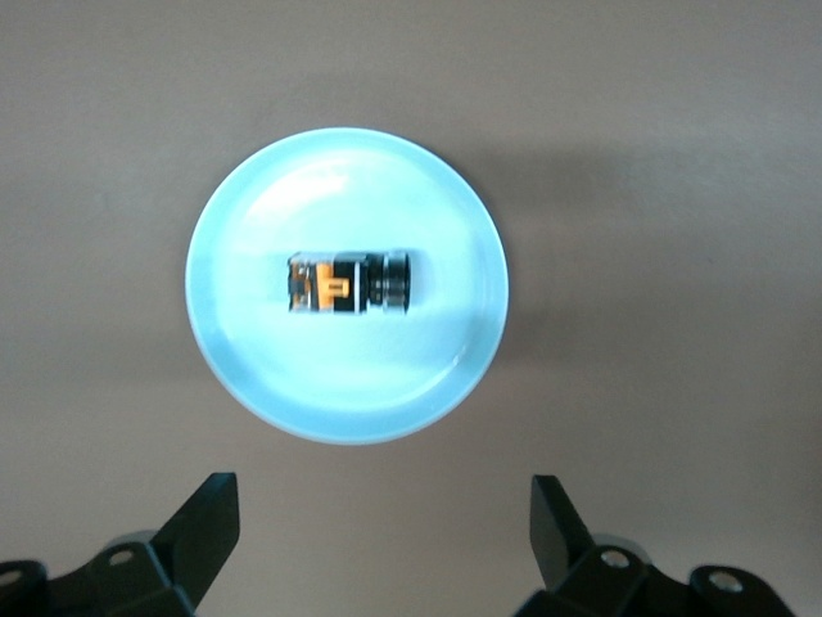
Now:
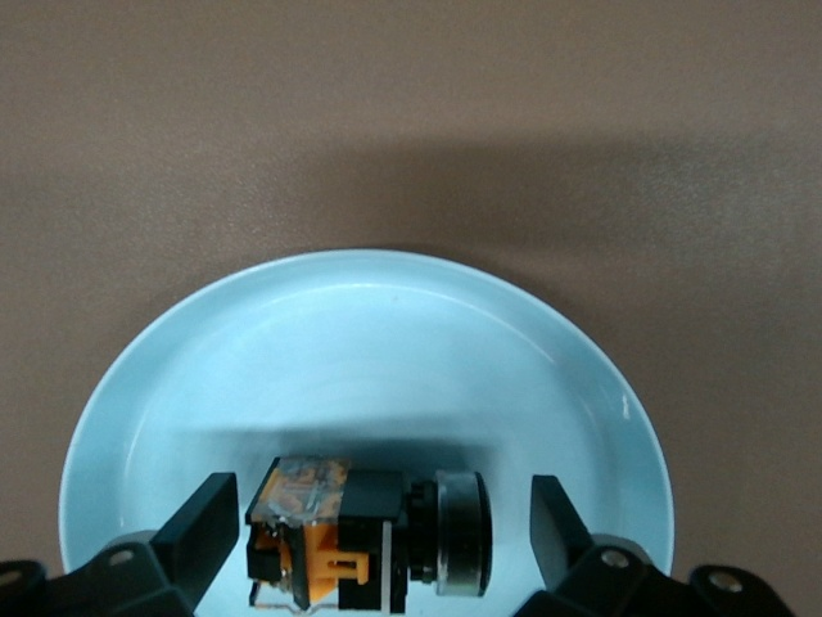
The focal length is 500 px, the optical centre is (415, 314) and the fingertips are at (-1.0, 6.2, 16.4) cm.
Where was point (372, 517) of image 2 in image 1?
[350, 262]
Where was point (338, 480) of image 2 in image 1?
[333, 252]
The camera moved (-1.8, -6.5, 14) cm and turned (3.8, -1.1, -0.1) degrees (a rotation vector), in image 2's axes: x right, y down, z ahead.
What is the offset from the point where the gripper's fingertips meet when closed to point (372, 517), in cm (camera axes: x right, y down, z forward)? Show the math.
Same point in image 1: (350, 262)
Lens distortion: small
Without the rotation = (350, 262) rotated by (-3.8, 1.1, 0.1) degrees = (360, 295)
Disparity in y = 295 - 517 = -222 px
Pixels from centre = 295 - 314 = -19 px
Depth = (focal length * move down - pixels from centre * move ahead) / disparity = (500 * (-6.5) - (-19) * 14) / (-222) = (-3250 - (-266)) / (-222) = -2984 / (-222) = 13.4 cm
Right of the camera = (x - centre x) * depth / focal length = (372 - 415) * 13.4 / 500 = -1.2 cm
Down from the camera = (y - centre y) * depth / focal length = (517 - 314) * 13.4 / 500 = 5.4 cm
Offset = (right, down, depth) - fingertips = (-1.2, 5.4, 13.4) - (-1.0, 6.2, 16.4) = (-0.2, -0.8, -3.0) cm
Is that point where the fingertips would close? maybe
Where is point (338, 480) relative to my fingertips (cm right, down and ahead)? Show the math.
Same point in image 1: (333, 252)
Lens distortion: small
Without the rotation = (333, 252) rotated by (-3.8, 1.1, 0.1) degrees = (343, 285)
Disparity in y = 285 - 480 = -195 px
Pixels from centre = 285 - 314 = -29 px
Depth = (focal length * move down - pixels from centre * move ahead) / disparity = (500 * (-6.5) - (-29) * 14) / (-195) = (-3250 - (-406)) / (-195) = -2844 / (-195) = 14.6 cm
Right of the camera = (x - centre x) * depth / focal length = (338 - 415) * 14.6 / 500 = -2.2 cm
Down from the camera = (y - centre y) * depth / focal length = (480 - 314) * 14.6 / 500 = 4.8 cm
Offset = (right, down, depth) - fingertips = (-2.2, 4.8, 14.6) - (-1.0, 6.2, 16.4) = (-1.2, -1.4, -1.8) cm
Is that point where the fingertips would close? maybe
